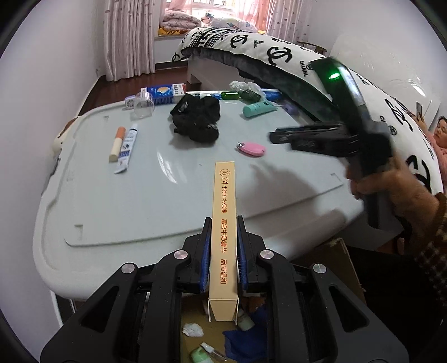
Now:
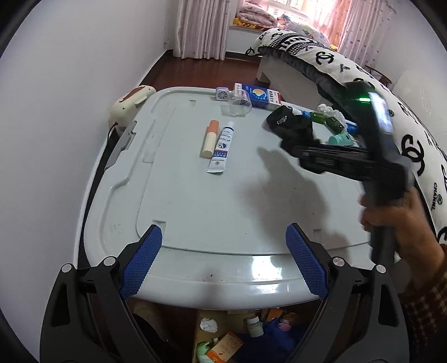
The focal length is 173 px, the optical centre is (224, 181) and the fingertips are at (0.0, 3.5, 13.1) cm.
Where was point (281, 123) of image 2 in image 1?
[183, 110]
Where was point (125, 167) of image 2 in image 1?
[53, 188]
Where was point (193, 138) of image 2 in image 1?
[103, 148]
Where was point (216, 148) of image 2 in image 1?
[121, 150]
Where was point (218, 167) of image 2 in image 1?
[122, 166]
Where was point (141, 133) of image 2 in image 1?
[64, 157]
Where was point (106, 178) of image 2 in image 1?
[42, 202]
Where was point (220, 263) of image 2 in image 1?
[132, 251]
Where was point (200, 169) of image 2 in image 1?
[109, 173]
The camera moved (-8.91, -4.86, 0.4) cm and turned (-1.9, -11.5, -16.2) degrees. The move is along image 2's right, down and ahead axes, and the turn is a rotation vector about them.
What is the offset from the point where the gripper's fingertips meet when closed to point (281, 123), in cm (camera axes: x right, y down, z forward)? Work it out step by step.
Same point in image 1: (183, 110)
Lens distortion: too large to triangulate
Estimated depth ≈ 32.1 cm
Right of the camera ≈ 11.4 cm
Down from the camera ≈ -11.8 cm
From the fingertips = (right, down, depth) − fingertips = (11.4, -11.8, 32.1) − (0.0, 3.5, 13.1) = (11.4, -15.3, 19.0) cm
Would the fingertips close on that exact spot? no
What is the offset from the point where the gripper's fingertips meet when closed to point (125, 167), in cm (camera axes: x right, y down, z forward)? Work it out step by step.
Same point in image 1: (53, 188)
Lens distortion: too large to triangulate
Estimated depth ≈ 23.1 cm
Right of the camera ≈ -15.3 cm
Down from the camera ≈ -2.2 cm
From the fingertips = (right, down, depth) − fingertips = (-15.3, -2.2, 23.1) − (0.0, 3.5, 13.1) = (-15.3, -5.7, 10.0) cm
Would the fingertips close on that exact spot? no
